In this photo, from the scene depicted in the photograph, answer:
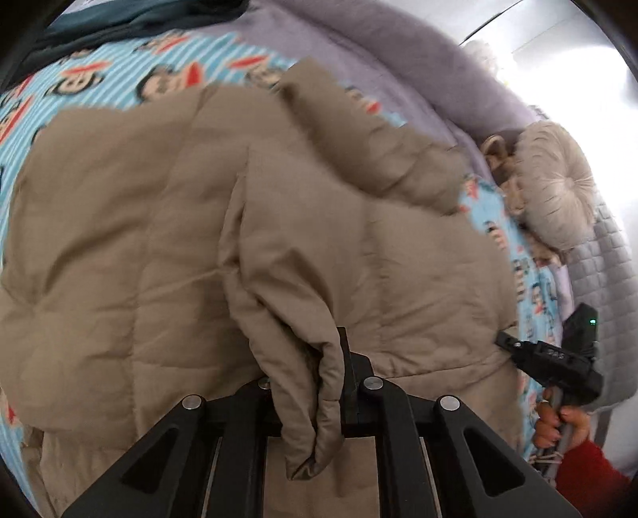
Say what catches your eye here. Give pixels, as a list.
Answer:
- tan jacket [319, 247]

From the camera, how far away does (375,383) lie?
0.075m

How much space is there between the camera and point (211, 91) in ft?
0.408

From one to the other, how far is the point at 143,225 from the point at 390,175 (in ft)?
0.608

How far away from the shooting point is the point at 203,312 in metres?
0.112

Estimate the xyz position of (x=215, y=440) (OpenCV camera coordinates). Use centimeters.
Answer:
(-3.4, 5.6, 6.2)

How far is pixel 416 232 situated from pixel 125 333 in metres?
0.215

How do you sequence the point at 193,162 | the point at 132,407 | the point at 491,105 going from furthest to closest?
the point at 491,105, the point at 193,162, the point at 132,407

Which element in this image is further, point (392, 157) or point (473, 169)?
point (473, 169)

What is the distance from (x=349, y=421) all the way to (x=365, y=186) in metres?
0.171

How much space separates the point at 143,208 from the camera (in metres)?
0.111

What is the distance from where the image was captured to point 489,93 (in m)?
0.403

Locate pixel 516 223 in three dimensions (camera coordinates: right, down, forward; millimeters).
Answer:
(531, -131, 496)

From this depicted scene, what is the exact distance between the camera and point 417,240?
0.191 metres

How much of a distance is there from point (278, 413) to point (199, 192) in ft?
0.400

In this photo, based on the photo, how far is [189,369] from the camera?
0.340ft

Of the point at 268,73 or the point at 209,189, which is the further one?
the point at 268,73

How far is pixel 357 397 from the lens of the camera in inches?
2.83
